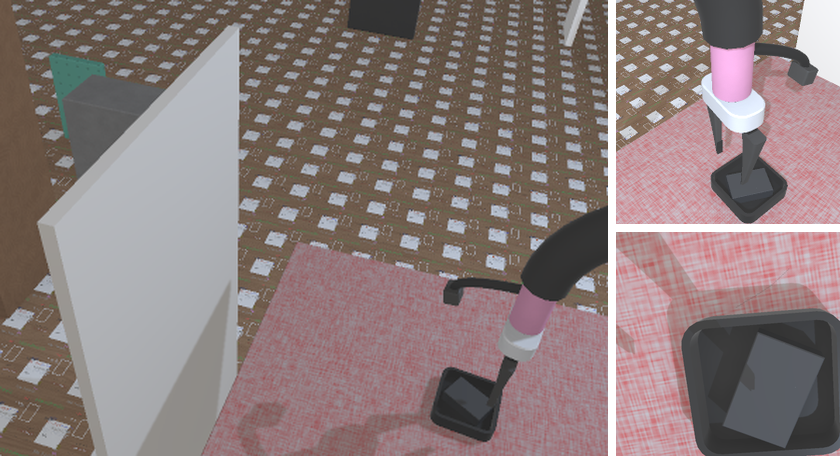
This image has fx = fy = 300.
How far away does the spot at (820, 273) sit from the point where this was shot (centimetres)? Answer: Roughly 19.7 cm.
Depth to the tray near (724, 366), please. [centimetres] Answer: Roughly 21.8 cm.
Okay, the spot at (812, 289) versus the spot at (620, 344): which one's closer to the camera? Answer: The spot at (812, 289).
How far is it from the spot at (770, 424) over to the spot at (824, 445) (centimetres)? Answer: Roughly 4.2 cm.
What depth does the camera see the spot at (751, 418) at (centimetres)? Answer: Roughly 20.1 cm.
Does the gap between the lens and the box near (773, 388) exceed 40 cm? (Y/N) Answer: N.
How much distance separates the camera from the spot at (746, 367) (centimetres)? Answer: Roughly 19.4 cm.
